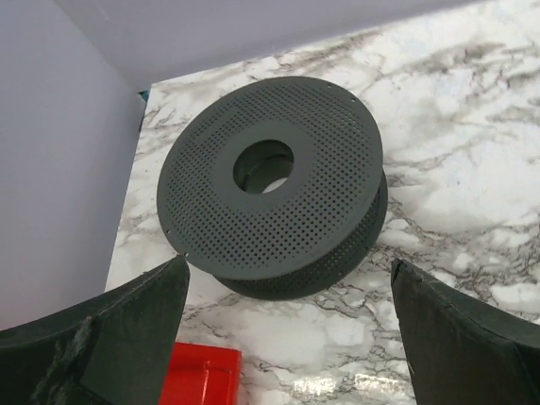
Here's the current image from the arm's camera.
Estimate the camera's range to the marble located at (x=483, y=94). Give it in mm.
365 millimetres
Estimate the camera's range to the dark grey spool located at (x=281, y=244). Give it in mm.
275 millimetres
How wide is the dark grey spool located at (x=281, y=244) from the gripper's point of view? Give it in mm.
193 millimetres
